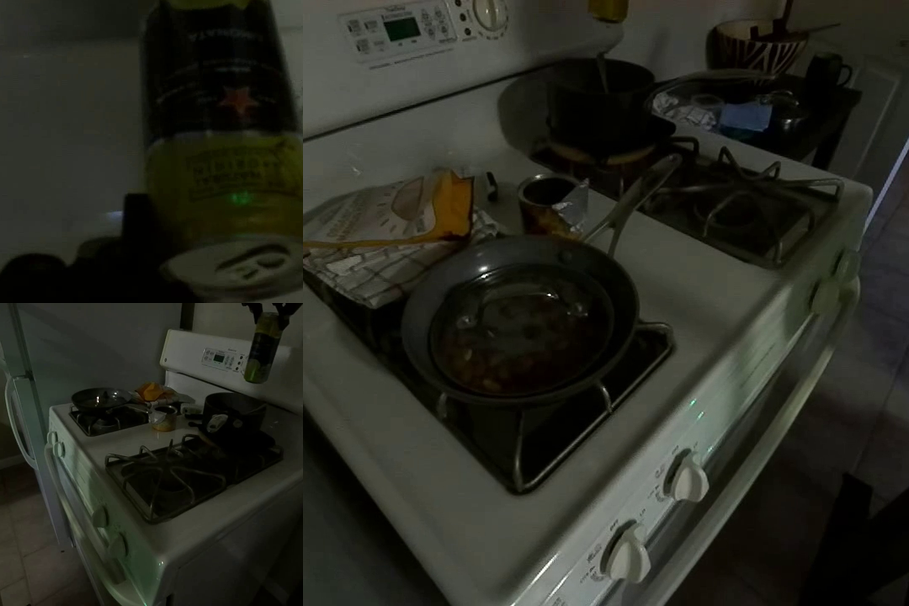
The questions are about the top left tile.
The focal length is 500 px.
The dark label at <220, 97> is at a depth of 6.0 in.
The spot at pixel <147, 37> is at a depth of 7.1 in.
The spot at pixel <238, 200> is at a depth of 5.3 in.
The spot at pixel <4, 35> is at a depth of 16.7 in.
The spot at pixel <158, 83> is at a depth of 6.5 in.
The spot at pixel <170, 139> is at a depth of 6.0 in.
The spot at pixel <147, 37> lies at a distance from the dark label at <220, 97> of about 1.7 in.
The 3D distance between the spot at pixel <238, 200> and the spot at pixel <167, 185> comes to 0.9 in.
